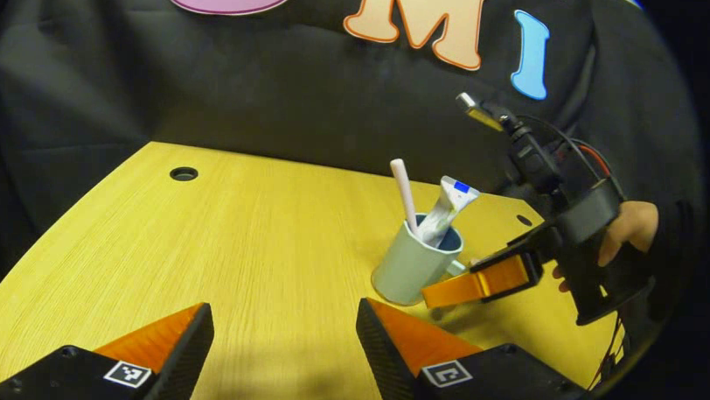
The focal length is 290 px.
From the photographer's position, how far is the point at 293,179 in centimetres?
54.8

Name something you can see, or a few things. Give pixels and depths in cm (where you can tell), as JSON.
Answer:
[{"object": "pink toothbrush", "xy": [404, 192]}, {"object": "white-and-blue toothpaste tube", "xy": [453, 203], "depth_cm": 28.7}, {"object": "wooden desktop", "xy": [218, 254], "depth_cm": 31.4}, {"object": "pale green cup", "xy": [406, 271], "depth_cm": 31.8}]

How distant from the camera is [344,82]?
0.516 m

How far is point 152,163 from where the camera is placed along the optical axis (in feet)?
1.428

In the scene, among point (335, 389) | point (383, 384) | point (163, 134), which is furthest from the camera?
point (163, 134)

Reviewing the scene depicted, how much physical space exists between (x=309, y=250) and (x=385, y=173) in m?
0.375

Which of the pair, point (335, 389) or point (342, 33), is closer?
point (335, 389)

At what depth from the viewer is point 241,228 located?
0.374 m

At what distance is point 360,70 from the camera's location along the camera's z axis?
0.508 meters

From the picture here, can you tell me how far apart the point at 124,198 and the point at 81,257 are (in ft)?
0.493

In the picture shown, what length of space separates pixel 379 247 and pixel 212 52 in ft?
1.586

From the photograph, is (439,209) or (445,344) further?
(439,209)

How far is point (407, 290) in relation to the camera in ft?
1.077

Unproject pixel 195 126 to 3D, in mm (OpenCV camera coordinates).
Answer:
(-318, -171, 490)

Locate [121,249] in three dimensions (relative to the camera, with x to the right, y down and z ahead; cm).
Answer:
(-27.5, 7.4, 25.1)

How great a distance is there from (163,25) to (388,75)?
455mm

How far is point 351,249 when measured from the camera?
413mm

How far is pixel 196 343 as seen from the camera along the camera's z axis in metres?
0.099
